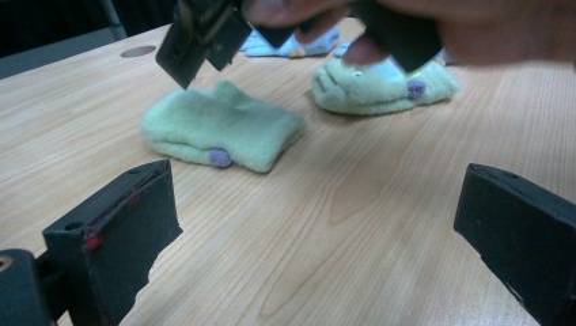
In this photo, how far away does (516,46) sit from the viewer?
0.397 feet

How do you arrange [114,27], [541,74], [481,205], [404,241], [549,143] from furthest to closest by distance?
1. [114,27]
2. [541,74]
3. [549,143]
4. [404,241]
5. [481,205]

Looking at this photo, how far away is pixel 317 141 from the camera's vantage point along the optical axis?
21.9cm

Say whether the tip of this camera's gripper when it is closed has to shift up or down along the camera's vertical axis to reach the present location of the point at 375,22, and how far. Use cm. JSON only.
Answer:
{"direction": "up", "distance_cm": 7.2}

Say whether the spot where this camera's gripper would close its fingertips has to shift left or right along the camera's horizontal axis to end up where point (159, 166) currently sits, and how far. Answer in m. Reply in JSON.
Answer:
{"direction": "left", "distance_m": 0.047}

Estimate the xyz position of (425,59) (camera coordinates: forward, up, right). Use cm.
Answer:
(13.8, 4.9, 6.5)

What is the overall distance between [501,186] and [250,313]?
0.346 feet

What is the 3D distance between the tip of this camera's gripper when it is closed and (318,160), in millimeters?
90

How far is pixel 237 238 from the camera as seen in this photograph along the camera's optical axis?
15.7 cm

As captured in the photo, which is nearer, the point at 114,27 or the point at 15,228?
the point at 15,228

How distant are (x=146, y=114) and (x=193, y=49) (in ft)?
0.260

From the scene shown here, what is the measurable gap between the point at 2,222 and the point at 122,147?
0.085 m

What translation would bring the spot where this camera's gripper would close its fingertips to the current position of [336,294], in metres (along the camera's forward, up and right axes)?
(0.017, -0.051, 0.012)

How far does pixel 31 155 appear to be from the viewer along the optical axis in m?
0.235

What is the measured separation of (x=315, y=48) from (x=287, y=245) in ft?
0.841

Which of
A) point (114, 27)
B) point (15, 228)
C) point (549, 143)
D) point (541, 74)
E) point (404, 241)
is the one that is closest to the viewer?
point (404, 241)

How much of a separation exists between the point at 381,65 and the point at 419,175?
0.111m

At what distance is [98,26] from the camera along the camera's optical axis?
5.087 ft

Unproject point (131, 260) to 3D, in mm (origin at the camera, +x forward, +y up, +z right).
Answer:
(72, -24, -39)

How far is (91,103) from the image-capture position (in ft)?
0.987

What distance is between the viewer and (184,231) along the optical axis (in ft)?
0.534

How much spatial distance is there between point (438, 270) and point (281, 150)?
120 mm

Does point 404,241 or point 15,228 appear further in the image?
point 15,228

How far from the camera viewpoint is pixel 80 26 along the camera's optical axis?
1498 mm

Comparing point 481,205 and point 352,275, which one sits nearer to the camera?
point 481,205

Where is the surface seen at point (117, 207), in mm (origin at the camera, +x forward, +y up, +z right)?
(68, -10, -39)

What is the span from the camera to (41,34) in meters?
1.404
